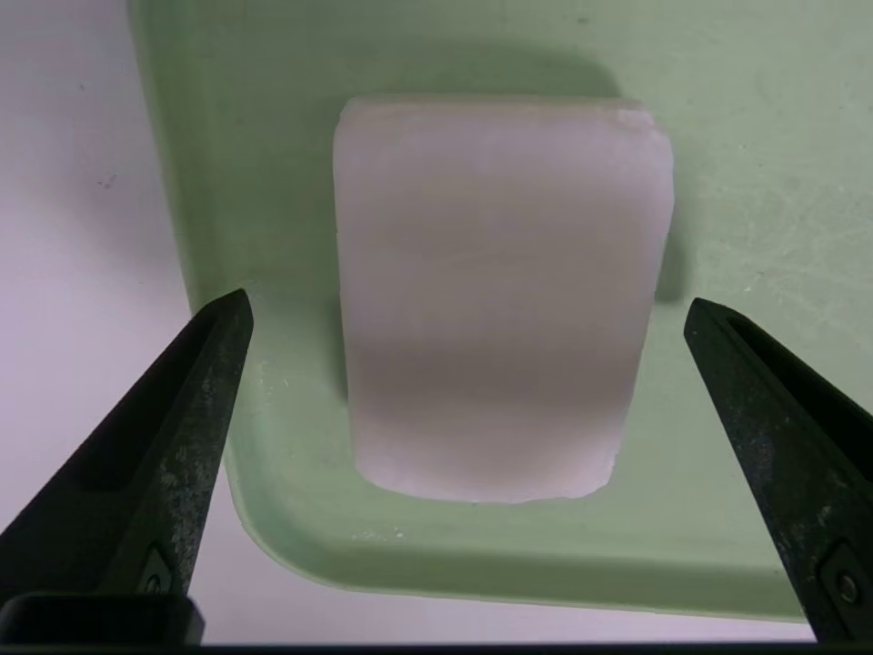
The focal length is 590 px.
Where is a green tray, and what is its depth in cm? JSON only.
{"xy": [841, 182], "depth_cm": 12.0}
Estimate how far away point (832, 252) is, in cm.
12.7
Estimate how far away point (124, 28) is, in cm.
12.0
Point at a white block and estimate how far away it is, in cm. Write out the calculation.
Position in the image: (495, 291)
Edge pixels: (340, 299), (654, 299)
Size in pixels = 654 - 340 = 314 px
Real size ≈ 5.9 cm
Distance from the camera = focal length * real size / size in pixels = 590 * 5.9 / 314 = 11.1 cm
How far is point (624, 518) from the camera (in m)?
0.169
